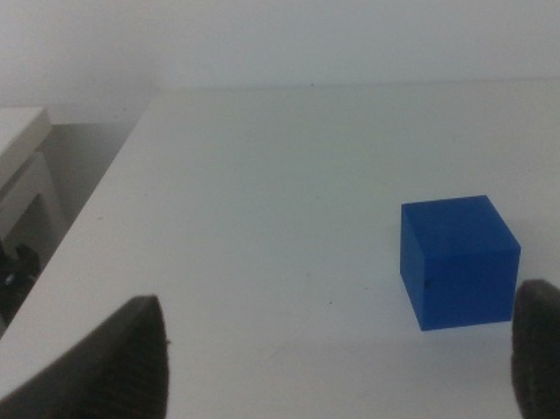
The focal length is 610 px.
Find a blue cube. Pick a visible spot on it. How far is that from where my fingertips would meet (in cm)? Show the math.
Where the fingertips would meet: at (350, 324), depth ≈ 11.9 cm
Blue cube: at (457, 244), depth ≈ 31.2 cm
Ahead = object depth - fingertip depth = 31.2 - 11.9 = 19.3 cm
Right of the fingertips ≈ 6.1 cm
Down from the fingertips ≈ 0.6 cm
Straight-line distance = √(ahead² + right² + down²) = √(19.3² + 6.1² + 0.6²) = 20.2 cm
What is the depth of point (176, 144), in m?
0.549
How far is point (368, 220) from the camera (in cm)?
42.8
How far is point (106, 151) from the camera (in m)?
0.696
